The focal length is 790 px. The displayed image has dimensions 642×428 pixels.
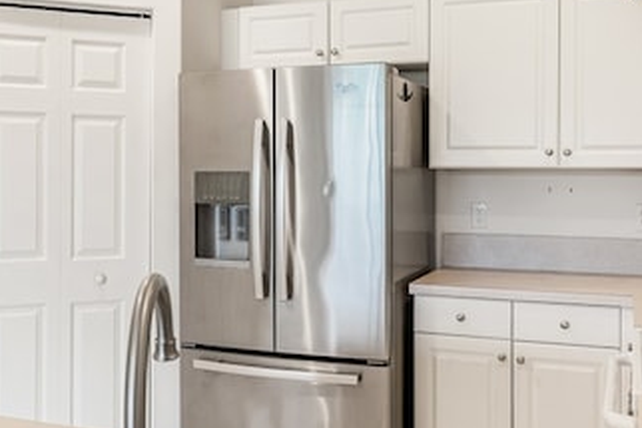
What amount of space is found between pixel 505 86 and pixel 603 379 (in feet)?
3.62

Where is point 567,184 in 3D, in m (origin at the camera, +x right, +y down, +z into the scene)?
(1.00, -0.12, 3.24)

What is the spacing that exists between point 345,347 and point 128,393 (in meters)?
1.81

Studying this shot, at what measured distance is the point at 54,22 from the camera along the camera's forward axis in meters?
3.03

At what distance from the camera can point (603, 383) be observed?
2.66 metres

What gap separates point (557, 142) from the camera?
2934 mm

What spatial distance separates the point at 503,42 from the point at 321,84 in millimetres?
739

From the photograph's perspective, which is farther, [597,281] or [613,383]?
[597,281]

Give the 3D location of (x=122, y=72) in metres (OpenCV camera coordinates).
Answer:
(-0.80, -0.57, 3.13)

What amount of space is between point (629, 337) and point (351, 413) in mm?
967

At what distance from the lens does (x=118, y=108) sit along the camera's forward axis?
10.2 feet

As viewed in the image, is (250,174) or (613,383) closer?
(613,383)

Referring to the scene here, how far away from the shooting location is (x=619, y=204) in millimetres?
3182

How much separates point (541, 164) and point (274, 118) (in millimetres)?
1014

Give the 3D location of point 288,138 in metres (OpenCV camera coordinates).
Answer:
(-0.12, -0.27, 2.81)

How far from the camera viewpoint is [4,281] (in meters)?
2.96

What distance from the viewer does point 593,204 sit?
3212mm

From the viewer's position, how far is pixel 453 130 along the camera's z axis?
3.07 metres

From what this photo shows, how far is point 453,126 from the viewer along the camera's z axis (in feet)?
10.1

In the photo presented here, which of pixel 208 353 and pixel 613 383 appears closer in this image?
pixel 613 383

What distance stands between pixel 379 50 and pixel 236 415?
5.00 ft
